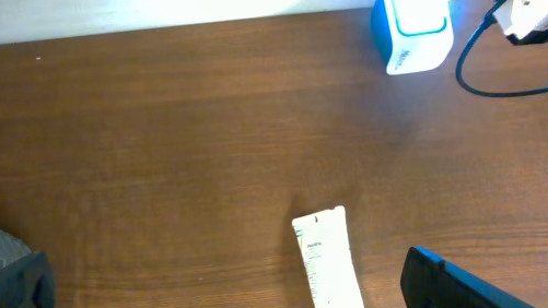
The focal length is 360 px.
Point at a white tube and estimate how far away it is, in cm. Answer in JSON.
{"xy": [319, 228], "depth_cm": 44.4}
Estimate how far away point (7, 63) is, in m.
0.602
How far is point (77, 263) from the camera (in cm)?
46.2
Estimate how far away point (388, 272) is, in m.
0.440
